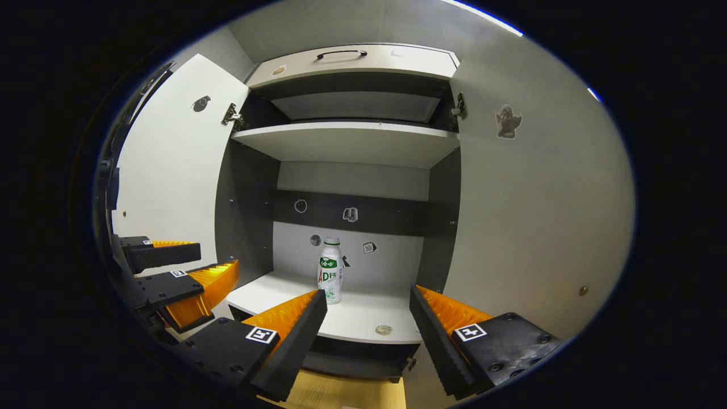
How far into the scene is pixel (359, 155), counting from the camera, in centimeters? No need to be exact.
45

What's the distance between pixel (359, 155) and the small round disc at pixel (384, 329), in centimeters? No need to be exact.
48

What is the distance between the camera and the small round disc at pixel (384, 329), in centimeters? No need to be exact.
31

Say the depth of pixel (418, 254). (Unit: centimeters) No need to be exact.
51

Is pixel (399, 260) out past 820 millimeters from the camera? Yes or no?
No.

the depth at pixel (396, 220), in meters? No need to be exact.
0.51

